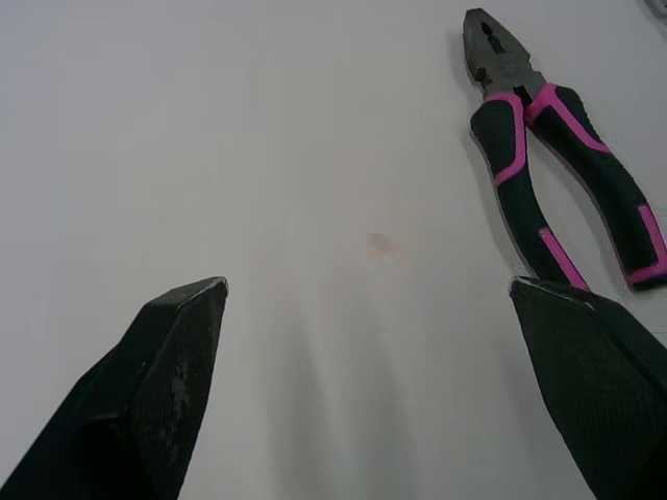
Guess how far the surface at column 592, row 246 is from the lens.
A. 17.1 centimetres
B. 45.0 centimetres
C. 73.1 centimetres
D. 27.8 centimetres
A. 17.1 centimetres

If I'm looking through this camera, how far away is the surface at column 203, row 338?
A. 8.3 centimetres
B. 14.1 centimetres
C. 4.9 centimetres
A. 8.3 centimetres

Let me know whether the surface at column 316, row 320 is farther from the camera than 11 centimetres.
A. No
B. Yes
B. Yes

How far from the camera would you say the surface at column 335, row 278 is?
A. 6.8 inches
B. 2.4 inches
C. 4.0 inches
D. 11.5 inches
A. 6.8 inches

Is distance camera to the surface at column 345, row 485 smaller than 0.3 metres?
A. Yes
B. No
A. Yes

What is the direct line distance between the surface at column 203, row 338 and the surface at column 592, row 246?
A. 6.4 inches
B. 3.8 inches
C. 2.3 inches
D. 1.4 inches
A. 6.4 inches

